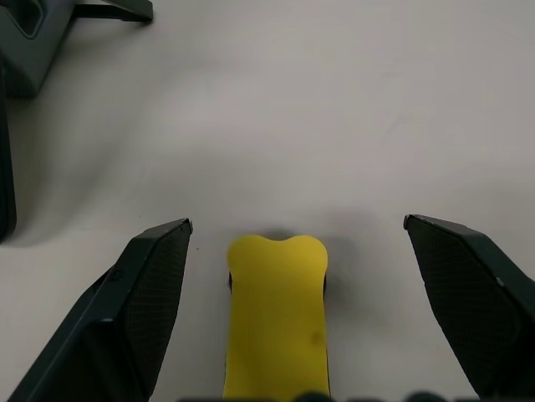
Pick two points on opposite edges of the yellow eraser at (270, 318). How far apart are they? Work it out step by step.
Real span: about 3.1 cm
Edge pixels: (230, 318), (324, 318)
Apparent span = 324 - 230 = 94 px
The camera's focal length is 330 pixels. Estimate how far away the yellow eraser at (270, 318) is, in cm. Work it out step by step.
Distance from the camera = focal length * real span / apparent span = 330 * 3.1 / 94 = 10.9 cm
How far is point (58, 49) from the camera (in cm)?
17.7
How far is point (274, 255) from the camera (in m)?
0.12
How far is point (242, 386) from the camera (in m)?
0.10
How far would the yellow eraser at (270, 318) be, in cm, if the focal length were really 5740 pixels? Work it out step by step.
Distance from the camera = focal length * real span / apparent span = 5740 * 3.1 / 94 = 189.3 cm
